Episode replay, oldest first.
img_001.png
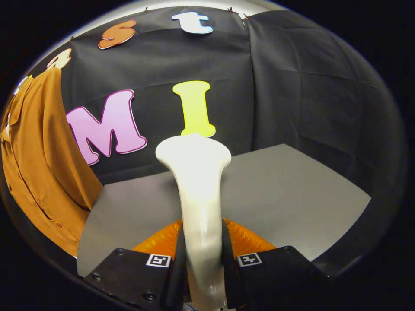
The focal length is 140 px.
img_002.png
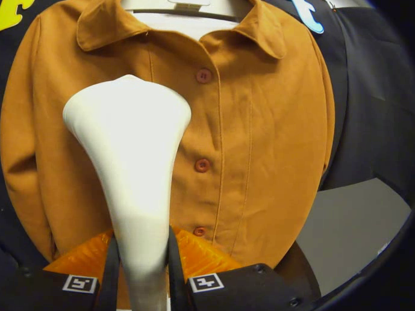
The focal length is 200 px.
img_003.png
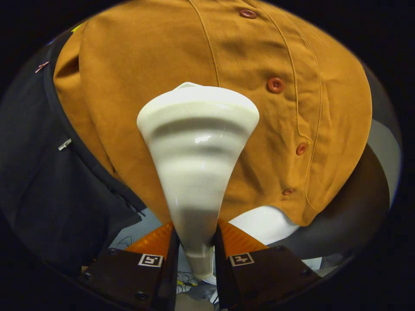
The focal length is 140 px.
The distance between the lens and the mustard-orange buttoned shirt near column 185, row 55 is 8.3 cm.
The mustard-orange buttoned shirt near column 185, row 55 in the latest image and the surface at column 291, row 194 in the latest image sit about 21.4 cm from each other.
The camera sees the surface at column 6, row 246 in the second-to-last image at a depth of 46.5 cm.
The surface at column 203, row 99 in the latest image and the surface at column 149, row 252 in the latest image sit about 12.9 cm from each other.
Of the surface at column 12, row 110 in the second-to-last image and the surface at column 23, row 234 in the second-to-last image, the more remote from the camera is the surface at column 23, row 234 in the second-to-last image.
